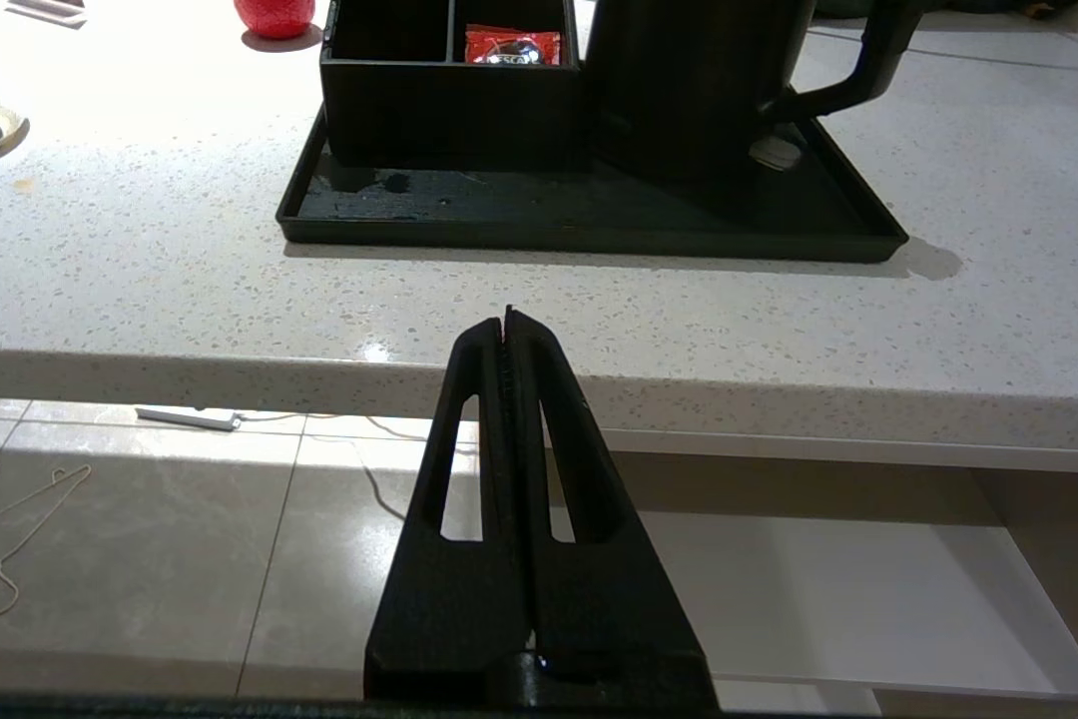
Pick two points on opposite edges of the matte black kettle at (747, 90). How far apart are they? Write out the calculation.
Real size ≈ 16.3 cm
Endpoints: (587, 90), (883, 90)
Size in pixels = 883 - 587 = 296 px
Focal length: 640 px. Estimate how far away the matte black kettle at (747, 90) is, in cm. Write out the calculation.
Distance = focal length · real size / size in pixels = 640 · 16.3 / 296 = 35.2 cm
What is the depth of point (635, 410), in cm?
30.8
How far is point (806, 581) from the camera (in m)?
0.610
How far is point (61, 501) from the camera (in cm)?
121.2
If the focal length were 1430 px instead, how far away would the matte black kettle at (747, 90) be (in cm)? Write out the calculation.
Distance = focal length · real size / size in pixels = 1430 · 16.3 / 296 = 78.7 cm
